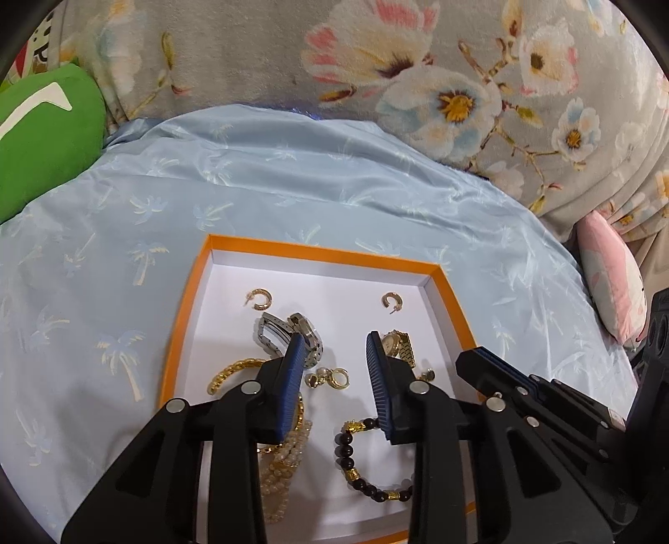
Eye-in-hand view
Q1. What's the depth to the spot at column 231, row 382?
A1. 0.138m.

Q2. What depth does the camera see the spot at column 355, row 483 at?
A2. 0.110m.

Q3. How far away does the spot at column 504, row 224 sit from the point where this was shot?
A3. 0.365m.

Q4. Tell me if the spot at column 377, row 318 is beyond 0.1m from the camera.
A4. Yes.

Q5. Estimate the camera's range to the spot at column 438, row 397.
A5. 0.071m.

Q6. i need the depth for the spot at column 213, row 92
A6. 0.300m.

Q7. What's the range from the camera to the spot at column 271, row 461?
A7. 0.109m.

